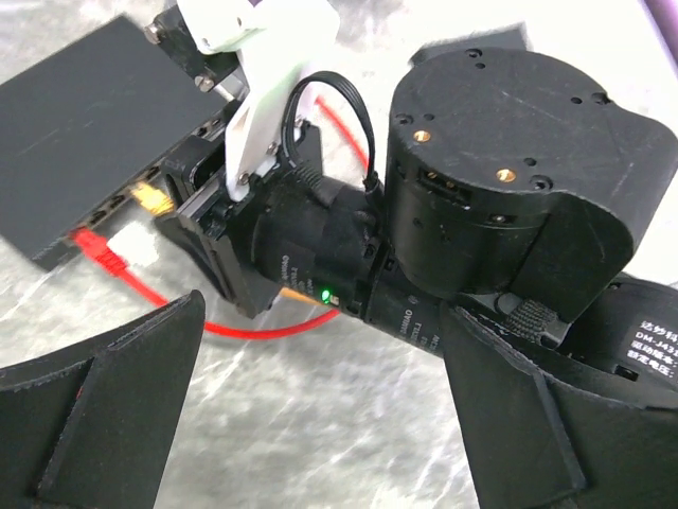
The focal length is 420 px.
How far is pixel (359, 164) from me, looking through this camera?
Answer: 380 mm, roughly.
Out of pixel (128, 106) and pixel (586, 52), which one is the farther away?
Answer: Probably pixel (586, 52).
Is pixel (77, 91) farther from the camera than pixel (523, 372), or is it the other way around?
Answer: Pixel (77, 91), by depth.
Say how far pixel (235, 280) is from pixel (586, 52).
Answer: It comes to 603 mm.
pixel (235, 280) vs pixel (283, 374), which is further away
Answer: Pixel (283, 374) is the more distant one.
